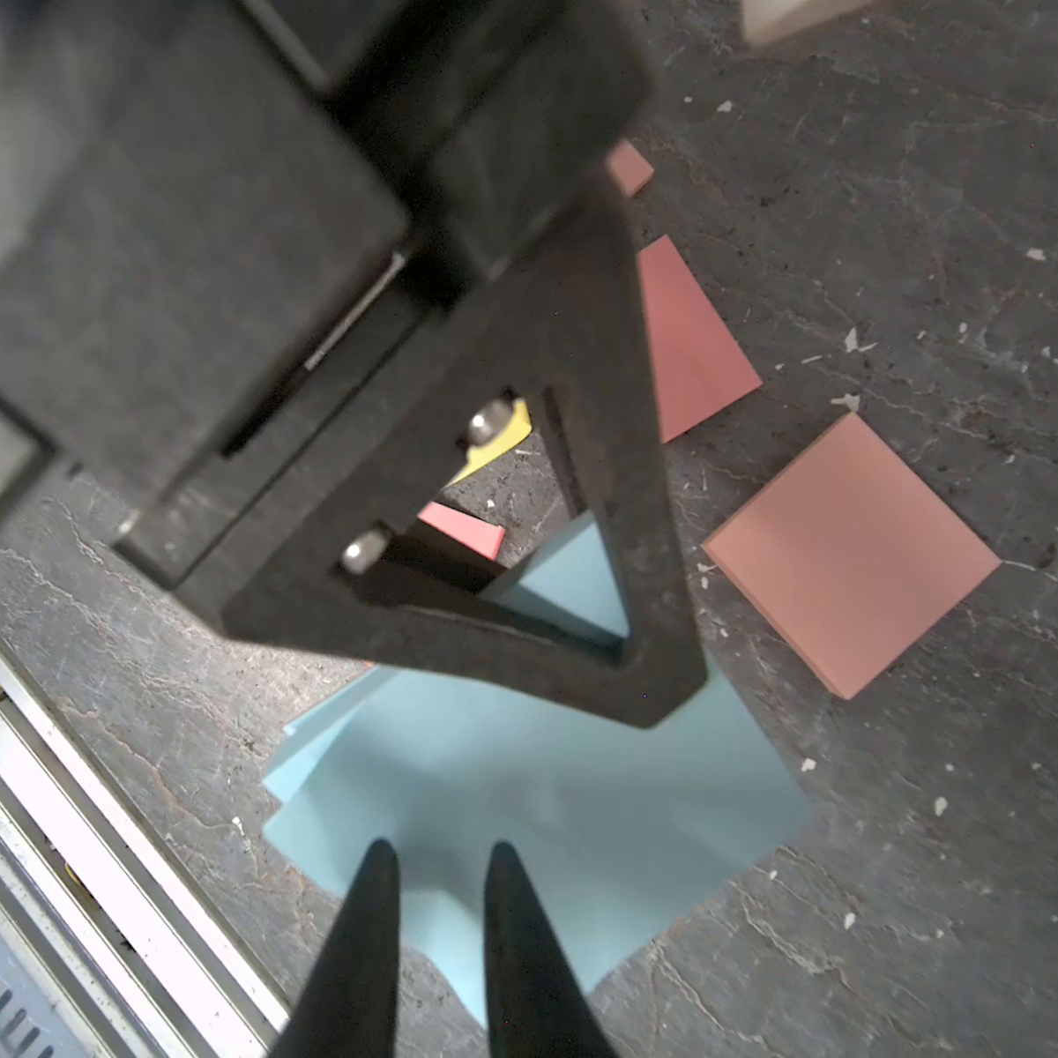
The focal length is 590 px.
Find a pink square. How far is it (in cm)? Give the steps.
Position in the image: (852, 556)
Endpoints: (772, 625), (926, 486)
Apparent span = √((926 - 772)² + (625 - 486)²) = 207 px
Real span ≈ 8.0 cm
Depth = focal length × real span / apparent span = 590 × 8.0 / 207 = 22.8 cm
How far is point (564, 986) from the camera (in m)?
0.065
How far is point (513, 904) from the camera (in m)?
0.077
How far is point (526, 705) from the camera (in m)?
0.100
